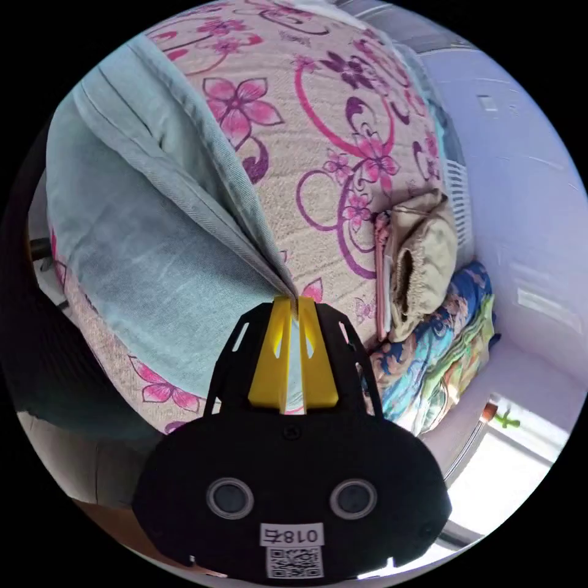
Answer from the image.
The spot at pixel column 282, row 165 is how far from the camera (centimetres)? 20.6
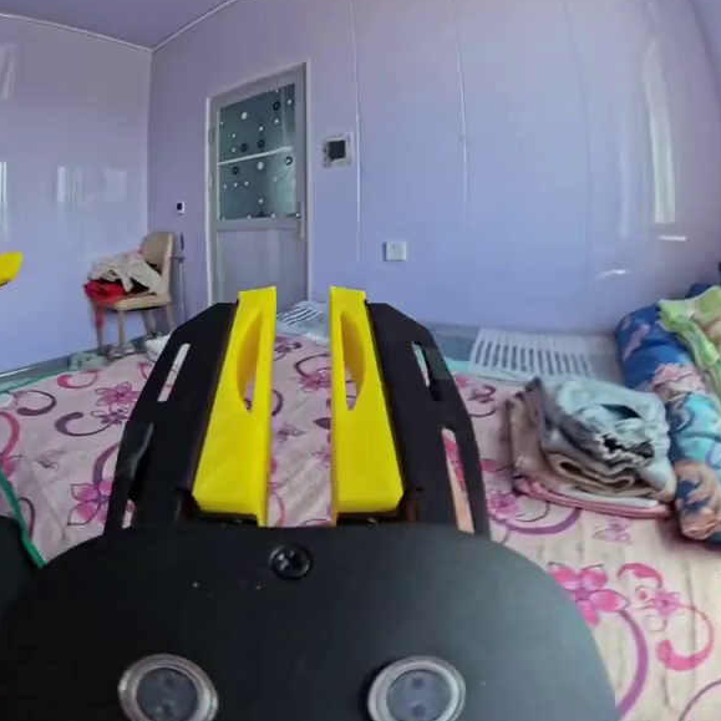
The spot at pixel column 187, row 140 is how far from the camera (centimetres)? 212.8
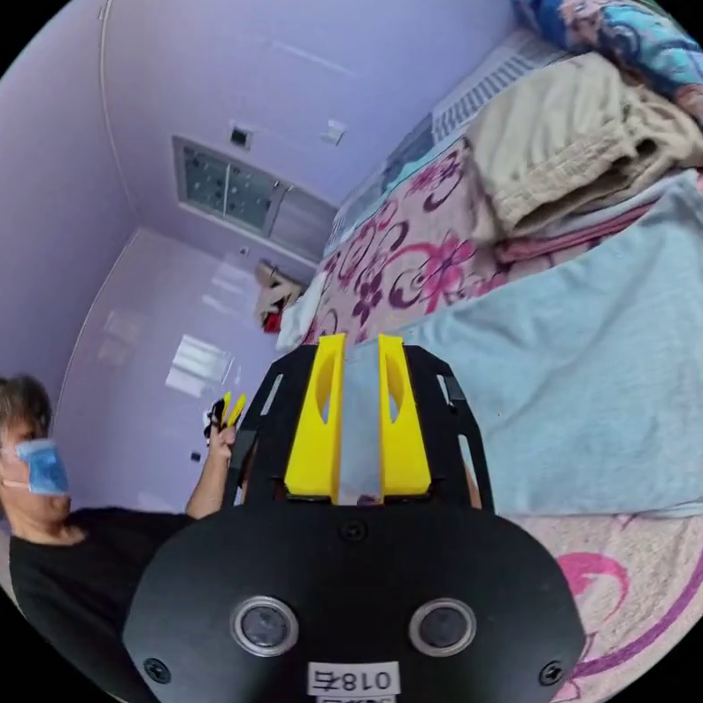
The spot at pixel column 430, row 204 is how far from the camera (centimetres)? 52.5
